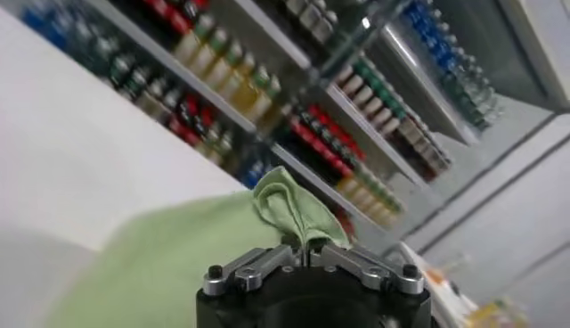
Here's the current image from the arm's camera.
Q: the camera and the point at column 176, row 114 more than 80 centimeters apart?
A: Yes
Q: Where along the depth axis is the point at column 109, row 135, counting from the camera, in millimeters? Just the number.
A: 399
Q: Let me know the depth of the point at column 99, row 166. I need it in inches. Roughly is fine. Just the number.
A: 14
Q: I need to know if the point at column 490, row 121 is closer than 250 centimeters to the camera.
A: Yes
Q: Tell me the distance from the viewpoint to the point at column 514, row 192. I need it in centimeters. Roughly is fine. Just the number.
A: 251
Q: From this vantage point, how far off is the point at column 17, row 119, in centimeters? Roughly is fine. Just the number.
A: 31
